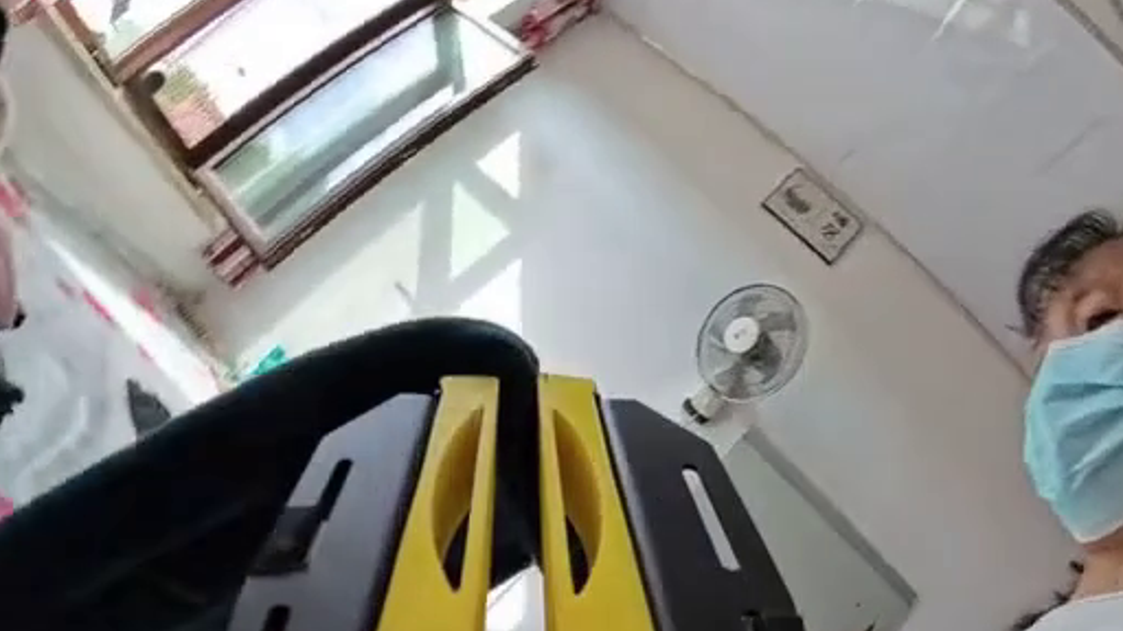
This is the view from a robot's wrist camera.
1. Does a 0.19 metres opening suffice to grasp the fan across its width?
No
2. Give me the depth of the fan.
2.16 metres
